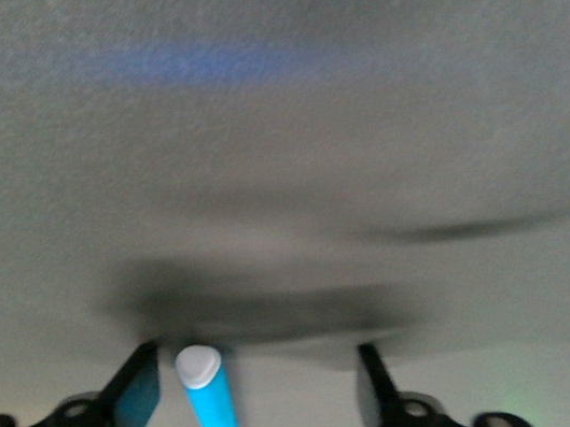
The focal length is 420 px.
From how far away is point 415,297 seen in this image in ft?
0.405

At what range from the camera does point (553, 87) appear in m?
0.076

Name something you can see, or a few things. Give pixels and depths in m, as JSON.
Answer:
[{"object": "marker", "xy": [210, 406], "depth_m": 0.147}]

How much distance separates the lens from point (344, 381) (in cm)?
16.8

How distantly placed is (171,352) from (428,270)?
0.093 meters

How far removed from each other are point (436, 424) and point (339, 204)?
6.2 centimetres

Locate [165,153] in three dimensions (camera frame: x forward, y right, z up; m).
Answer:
(0.084, -0.024, 0.012)

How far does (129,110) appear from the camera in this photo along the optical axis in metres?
0.077

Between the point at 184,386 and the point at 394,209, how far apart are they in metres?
0.094

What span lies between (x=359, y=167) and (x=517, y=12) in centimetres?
3.7

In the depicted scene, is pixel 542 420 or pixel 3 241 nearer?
pixel 3 241

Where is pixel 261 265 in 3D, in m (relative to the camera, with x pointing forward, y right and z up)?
(0.111, -0.006, -0.014)

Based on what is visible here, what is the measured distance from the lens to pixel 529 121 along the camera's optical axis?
0.264ft

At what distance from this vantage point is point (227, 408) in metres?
0.157

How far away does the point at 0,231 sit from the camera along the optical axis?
100 millimetres

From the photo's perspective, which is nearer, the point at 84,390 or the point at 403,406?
the point at 403,406

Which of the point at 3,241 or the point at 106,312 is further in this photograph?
the point at 106,312

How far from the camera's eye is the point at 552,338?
0.142m
